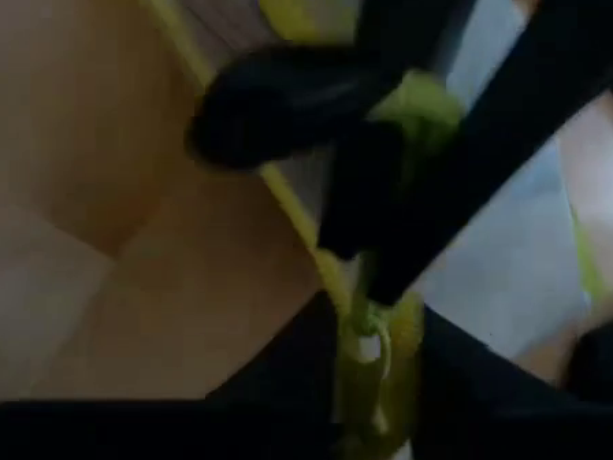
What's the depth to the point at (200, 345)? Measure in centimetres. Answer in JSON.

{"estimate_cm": 12.1}

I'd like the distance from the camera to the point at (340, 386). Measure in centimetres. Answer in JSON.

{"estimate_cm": 7.7}

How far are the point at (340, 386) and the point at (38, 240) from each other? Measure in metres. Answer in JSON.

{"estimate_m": 0.079}

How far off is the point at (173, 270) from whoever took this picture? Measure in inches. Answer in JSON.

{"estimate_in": 4.9}

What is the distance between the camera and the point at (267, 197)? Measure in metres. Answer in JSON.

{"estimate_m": 0.151}

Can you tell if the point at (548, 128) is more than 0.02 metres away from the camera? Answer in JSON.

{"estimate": true}

